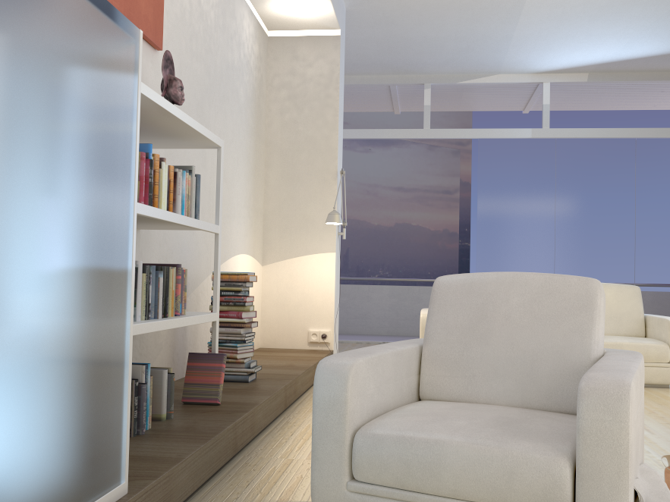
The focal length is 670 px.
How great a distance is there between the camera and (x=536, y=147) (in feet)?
28.7

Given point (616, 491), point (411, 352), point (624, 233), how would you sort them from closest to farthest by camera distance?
point (616, 491)
point (411, 352)
point (624, 233)

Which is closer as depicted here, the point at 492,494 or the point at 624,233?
the point at 492,494

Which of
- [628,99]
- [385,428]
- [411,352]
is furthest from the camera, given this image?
[628,99]

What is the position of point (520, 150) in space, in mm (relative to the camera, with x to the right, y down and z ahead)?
(2429, -1313, 8763)

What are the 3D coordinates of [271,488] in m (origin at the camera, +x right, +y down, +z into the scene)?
(-0.25, 0.92, 2.60)

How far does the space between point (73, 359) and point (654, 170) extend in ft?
27.6

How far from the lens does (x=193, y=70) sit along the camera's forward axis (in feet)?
14.8

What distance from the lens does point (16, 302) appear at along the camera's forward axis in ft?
4.77

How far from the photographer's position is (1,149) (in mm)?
1399

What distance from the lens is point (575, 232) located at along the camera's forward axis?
8.63 m

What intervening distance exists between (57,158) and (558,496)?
4.93 ft

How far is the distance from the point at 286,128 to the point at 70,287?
501 centimetres

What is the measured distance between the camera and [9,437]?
4.71 ft

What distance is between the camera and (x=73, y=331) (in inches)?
66.6

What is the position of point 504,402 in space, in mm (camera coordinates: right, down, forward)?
(591, 528, 2332)

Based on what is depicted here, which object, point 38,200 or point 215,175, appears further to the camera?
point 215,175

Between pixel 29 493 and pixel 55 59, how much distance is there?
99 cm

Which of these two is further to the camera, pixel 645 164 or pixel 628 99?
pixel 628 99

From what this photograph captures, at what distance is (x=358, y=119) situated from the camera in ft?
48.8

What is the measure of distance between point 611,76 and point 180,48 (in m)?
6.36

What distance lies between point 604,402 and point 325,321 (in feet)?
15.6

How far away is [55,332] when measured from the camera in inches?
63.3
